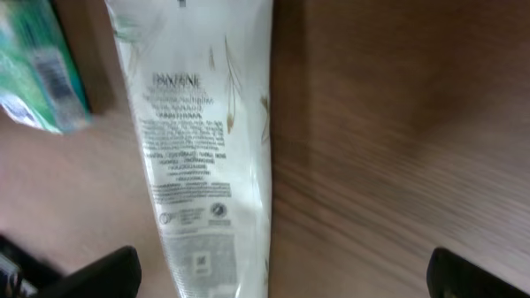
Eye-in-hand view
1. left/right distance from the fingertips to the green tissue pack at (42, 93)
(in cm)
13.9 cm to the left.
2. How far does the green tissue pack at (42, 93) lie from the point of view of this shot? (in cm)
Approximately 16.5 cm.
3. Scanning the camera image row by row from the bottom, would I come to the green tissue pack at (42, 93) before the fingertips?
No.
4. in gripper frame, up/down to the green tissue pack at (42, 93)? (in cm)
Estimate: 3.7 cm up.
